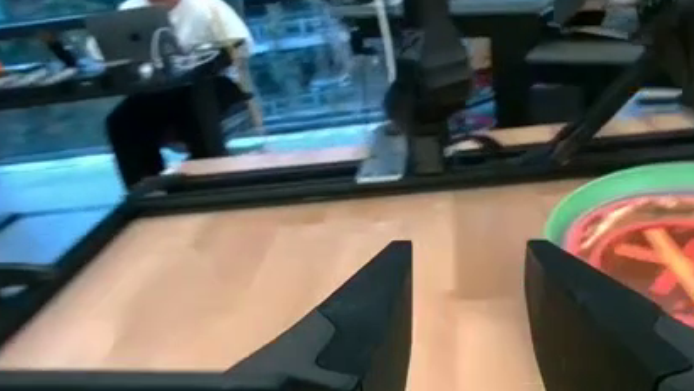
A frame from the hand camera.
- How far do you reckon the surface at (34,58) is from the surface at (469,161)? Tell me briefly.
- The real-world distance between the surface at (34,58) and the surface at (469,161) is approximately 86.7 inches.
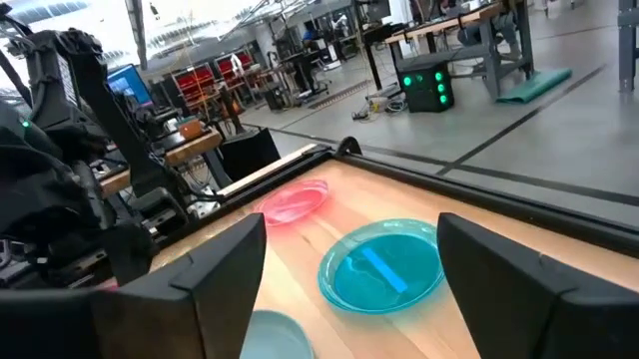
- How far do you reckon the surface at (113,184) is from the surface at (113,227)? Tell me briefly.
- The real-world distance between the surface at (113,184) and the surface at (113,227) is approximately 66.9 inches.
